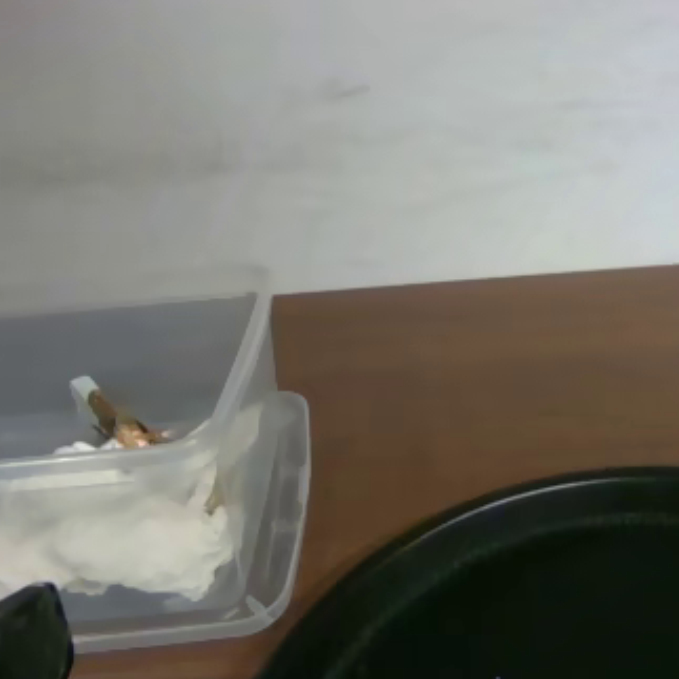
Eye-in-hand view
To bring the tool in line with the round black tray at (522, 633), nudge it right.
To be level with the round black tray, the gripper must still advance 139 mm.
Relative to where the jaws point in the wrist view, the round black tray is 151 mm down.
